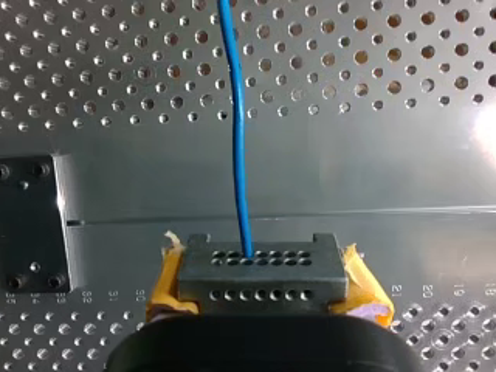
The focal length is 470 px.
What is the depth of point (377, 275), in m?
0.316
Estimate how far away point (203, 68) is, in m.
0.305
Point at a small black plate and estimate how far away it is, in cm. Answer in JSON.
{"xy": [31, 225], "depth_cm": 33.2}
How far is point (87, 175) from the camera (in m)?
0.326
